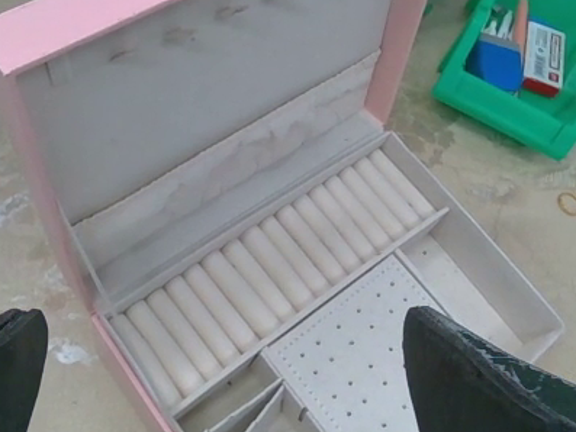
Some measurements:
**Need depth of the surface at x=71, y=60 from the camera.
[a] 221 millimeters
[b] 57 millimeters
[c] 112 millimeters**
a

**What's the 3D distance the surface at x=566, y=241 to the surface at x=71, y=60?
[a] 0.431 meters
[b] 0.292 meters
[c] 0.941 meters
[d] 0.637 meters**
a

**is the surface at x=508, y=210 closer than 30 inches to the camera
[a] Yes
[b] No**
a

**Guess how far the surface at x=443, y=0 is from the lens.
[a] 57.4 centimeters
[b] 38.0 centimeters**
a

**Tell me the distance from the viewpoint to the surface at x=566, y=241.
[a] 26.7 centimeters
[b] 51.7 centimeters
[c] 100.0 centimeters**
b

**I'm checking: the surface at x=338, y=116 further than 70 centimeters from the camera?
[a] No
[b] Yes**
a

